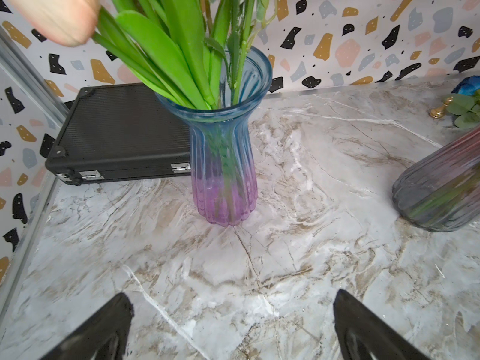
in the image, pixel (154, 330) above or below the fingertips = below
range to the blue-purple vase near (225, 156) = 216mm
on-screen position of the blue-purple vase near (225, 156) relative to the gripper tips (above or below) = above
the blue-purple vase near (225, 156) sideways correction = left: 7mm
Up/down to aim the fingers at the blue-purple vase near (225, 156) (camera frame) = up
